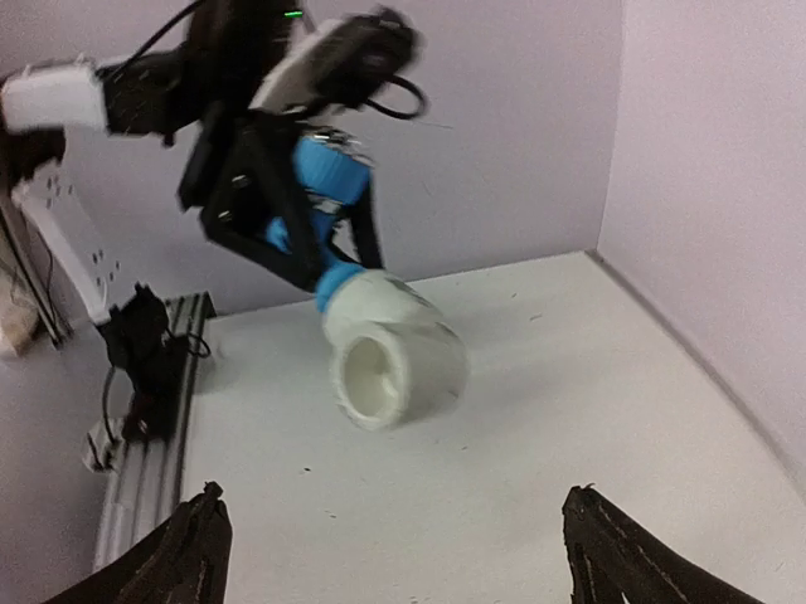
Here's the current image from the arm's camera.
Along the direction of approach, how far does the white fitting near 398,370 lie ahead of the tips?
The approach depth from the fingertips to the white fitting near 398,370 is about 49 mm.

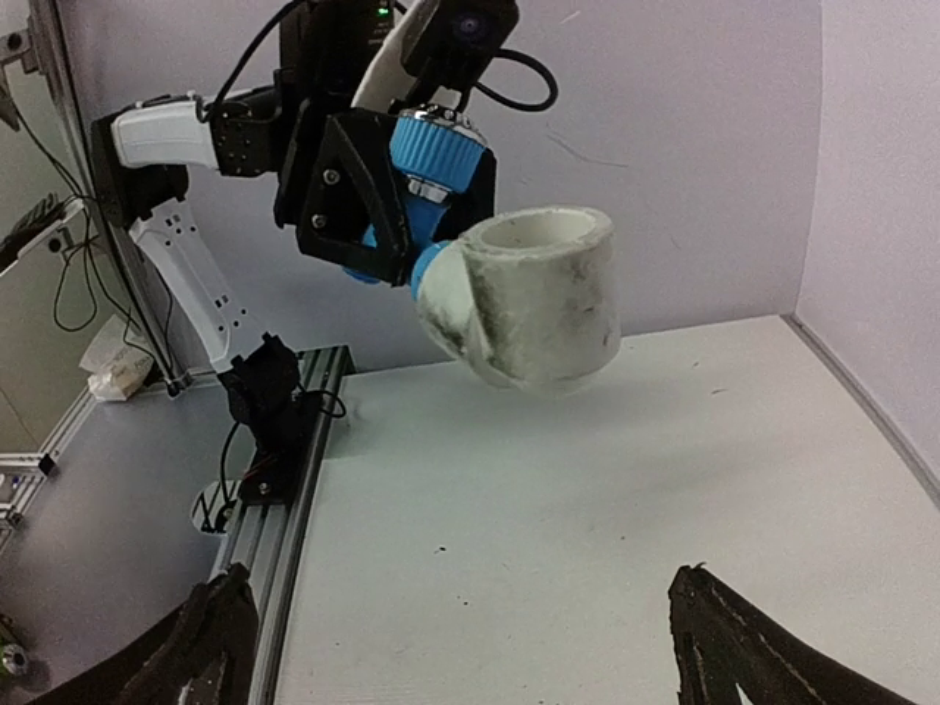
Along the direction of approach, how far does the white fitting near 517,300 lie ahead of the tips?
The approach depth from the fingertips to the white fitting near 517,300 is about 39 mm.

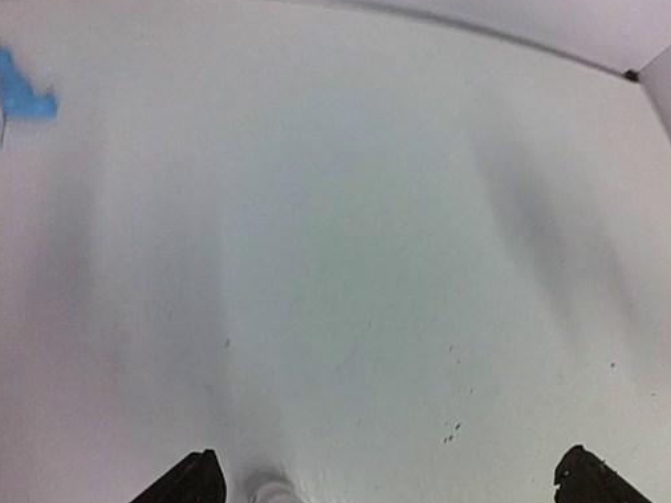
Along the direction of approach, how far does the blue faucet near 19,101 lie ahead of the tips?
The approach depth from the fingertips to the blue faucet near 19,101 is about 223 mm.

